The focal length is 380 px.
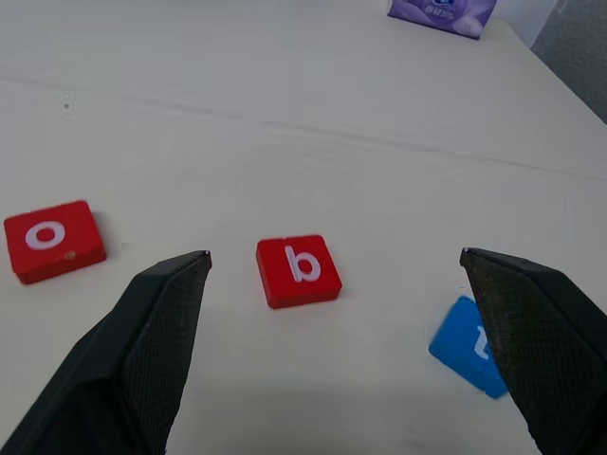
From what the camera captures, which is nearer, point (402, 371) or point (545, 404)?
point (545, 404)

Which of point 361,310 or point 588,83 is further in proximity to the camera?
point 588,83

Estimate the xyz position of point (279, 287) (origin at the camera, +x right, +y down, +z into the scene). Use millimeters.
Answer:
(-8, 25, 153)

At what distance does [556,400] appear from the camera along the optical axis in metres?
0.067

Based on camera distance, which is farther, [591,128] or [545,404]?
[591,128]

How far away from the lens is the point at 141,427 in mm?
62

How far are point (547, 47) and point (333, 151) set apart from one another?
0.568m

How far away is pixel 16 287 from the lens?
5.62 inches

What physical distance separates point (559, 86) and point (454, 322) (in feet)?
1.347

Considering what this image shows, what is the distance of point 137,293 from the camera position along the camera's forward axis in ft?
0.233

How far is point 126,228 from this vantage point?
0.171 metres

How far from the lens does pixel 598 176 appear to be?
29.5 centimetres

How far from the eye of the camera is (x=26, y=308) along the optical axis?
0.138 meters

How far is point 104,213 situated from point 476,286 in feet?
0.523

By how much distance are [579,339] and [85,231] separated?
164 millimetres

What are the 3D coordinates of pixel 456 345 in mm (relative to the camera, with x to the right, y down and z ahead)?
(64, 48, 150)

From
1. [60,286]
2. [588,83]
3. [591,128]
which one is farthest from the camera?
[588,83]

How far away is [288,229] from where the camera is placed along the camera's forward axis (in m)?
0.189

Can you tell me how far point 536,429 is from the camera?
0.072m

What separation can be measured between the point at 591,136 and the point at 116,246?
16.15 inches

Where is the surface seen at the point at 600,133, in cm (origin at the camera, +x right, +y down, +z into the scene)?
(29.0, -9.1, 35.4)

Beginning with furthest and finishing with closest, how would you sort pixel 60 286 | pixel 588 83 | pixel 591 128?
pixel 588 83, pixel 591 128, pixel 60 286

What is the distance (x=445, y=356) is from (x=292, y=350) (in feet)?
0.204
